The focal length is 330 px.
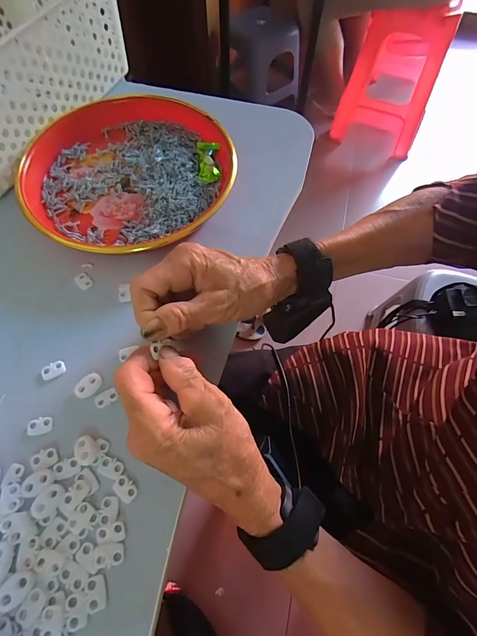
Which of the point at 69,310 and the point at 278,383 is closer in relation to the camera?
the point at 69,310

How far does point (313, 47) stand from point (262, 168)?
123.8 centimetres

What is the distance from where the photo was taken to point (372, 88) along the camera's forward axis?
1866 mm

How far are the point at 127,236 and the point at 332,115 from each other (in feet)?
5.432

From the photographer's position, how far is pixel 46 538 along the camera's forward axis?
8.70 inches

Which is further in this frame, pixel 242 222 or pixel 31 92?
pixel 242 222

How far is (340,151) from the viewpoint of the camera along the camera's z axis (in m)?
1.476

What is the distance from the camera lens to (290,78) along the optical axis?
1625 millimetres

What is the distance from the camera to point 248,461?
20.7cm

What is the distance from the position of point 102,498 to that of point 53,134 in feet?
1.227

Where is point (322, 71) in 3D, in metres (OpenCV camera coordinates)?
(0.366, -1.080, 1.454)

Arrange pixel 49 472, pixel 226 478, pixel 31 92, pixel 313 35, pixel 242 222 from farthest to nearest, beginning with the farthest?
pixel 313 35, pixel 242 222, pixel 31 92, pixel 49 472, pixel 226 478

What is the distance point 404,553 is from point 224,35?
71.52 inches

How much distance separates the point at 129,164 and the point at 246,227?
0.307 metres

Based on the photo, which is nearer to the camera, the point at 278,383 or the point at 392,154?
the point at 278,383

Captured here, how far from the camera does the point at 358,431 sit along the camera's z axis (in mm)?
368

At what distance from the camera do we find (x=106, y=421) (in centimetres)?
25.8

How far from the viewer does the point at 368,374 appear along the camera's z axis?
1.290 ft

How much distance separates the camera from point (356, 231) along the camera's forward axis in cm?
28.5

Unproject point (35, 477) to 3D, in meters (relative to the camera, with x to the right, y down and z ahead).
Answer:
(-0.145, 0.113, 0.237)

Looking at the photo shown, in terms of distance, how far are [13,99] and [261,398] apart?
49.8 centimetres

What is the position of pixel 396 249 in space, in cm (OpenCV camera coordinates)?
(13.9, -6.0, 29.2)

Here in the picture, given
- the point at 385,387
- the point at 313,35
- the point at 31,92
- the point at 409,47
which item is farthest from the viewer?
the point at 409,47
